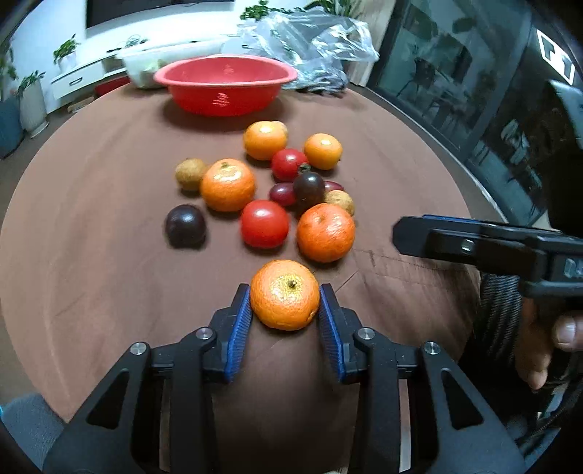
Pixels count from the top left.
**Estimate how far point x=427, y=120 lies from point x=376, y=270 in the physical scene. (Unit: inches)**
101.9

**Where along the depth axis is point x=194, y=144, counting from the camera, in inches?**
8.2

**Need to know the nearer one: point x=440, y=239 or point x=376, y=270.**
point x=440, y=239

